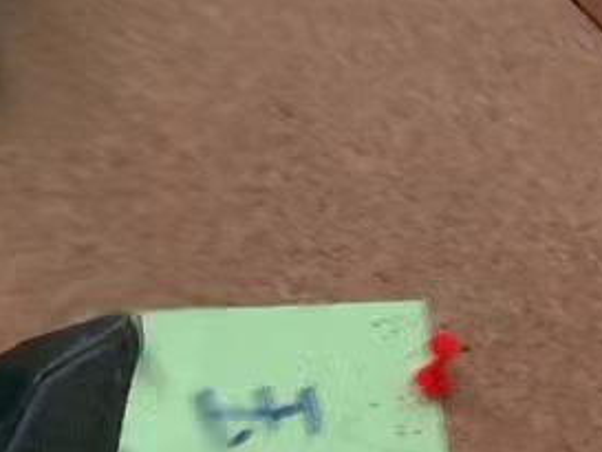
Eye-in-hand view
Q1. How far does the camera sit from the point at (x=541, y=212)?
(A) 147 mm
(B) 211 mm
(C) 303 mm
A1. B

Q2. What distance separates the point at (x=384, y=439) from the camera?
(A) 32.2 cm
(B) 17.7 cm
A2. B

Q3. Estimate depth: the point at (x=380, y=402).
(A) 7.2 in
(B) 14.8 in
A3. A

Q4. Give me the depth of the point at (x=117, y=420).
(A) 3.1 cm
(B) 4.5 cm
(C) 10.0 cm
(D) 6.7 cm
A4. C

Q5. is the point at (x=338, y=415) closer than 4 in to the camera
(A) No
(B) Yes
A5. A

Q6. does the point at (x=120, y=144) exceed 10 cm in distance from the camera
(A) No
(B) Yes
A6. B

